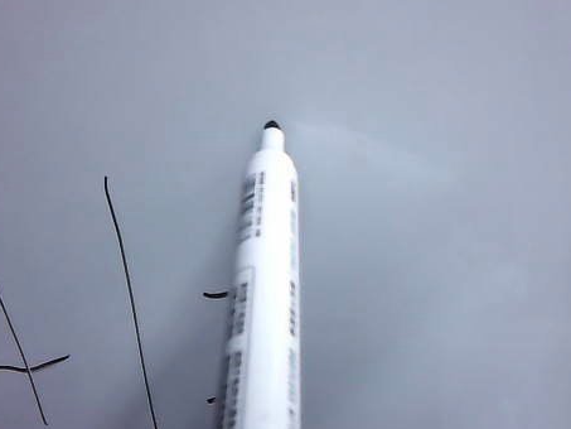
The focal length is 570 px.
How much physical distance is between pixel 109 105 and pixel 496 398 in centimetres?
15.6

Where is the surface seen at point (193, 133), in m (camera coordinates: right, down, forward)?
(-0.030, -0.026, 0.188)

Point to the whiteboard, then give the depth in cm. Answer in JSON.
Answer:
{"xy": [509, 244], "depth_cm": 15.7}

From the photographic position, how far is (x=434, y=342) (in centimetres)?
17.5

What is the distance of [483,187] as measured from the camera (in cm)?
15.6

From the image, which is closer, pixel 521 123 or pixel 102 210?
pixel 521 123

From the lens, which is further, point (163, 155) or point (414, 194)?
point (163, 155)

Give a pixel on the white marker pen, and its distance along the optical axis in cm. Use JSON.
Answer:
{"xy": [262, 334], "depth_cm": 10.6}

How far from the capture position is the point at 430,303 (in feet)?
0.563

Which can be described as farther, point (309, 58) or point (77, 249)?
point (77, 249)

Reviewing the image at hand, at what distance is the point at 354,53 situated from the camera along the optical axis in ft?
0.523

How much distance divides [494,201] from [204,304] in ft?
0.350

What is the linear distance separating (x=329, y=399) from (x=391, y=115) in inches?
3.93

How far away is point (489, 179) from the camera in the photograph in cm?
15.4

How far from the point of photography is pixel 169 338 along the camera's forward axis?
0.715ft

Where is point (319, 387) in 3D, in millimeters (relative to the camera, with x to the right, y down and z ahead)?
(12, 60, 197)

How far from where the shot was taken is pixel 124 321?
224 millimetres

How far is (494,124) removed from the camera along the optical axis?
150mm

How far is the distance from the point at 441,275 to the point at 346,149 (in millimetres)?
47
